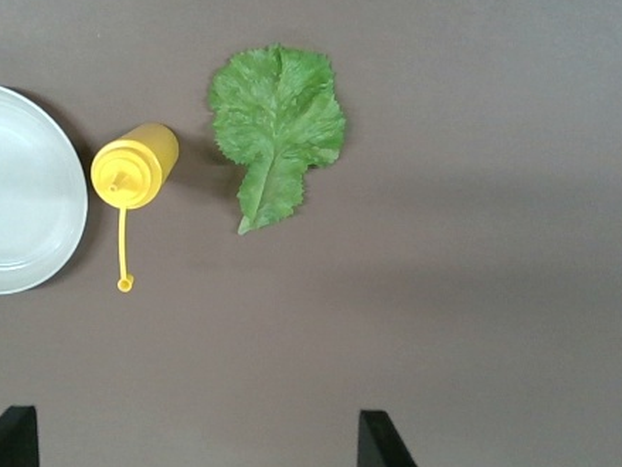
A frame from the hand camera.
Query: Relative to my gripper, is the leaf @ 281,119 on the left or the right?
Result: Hmm, right.
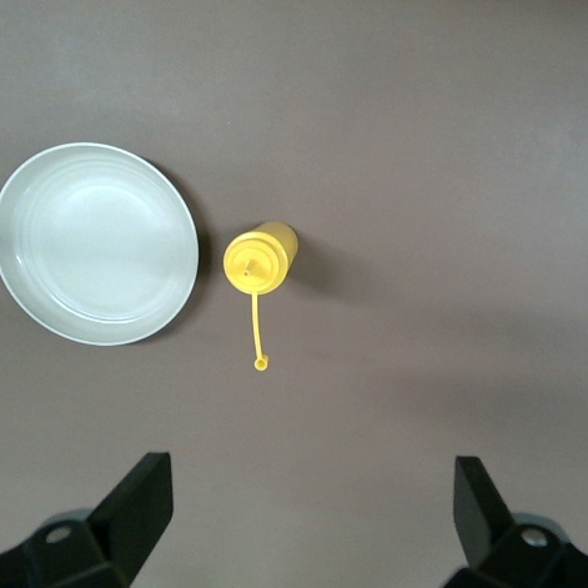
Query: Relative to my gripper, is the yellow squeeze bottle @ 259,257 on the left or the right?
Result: Hmm, left.
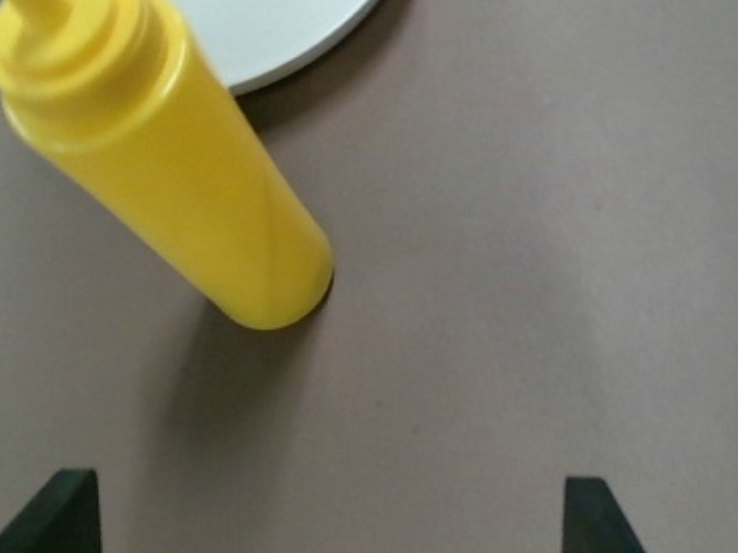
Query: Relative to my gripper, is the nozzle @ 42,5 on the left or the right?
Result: Hmm, left.
